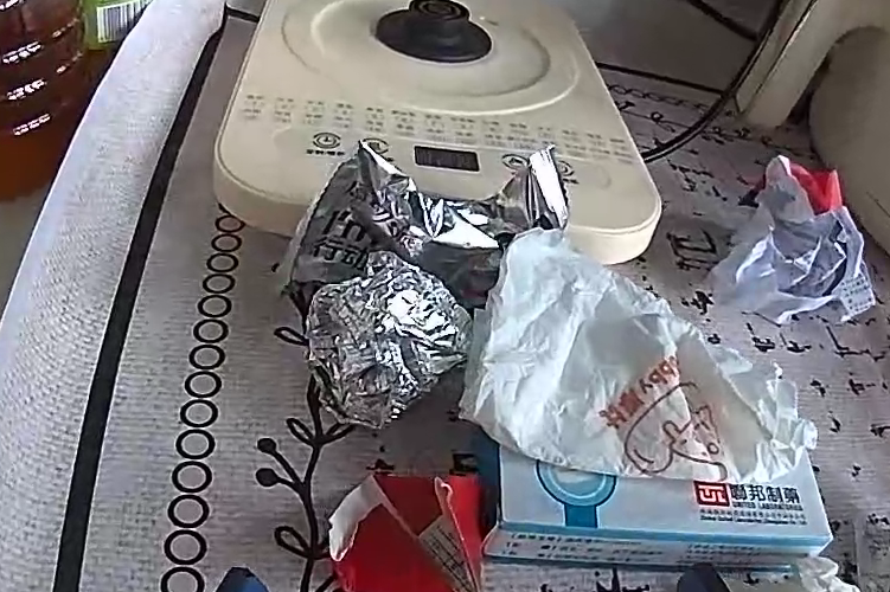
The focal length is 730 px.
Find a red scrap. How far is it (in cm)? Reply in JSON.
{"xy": [403, 544], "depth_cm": 17.6}
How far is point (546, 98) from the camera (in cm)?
30.5
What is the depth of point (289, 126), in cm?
25.4
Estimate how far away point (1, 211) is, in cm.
23.7
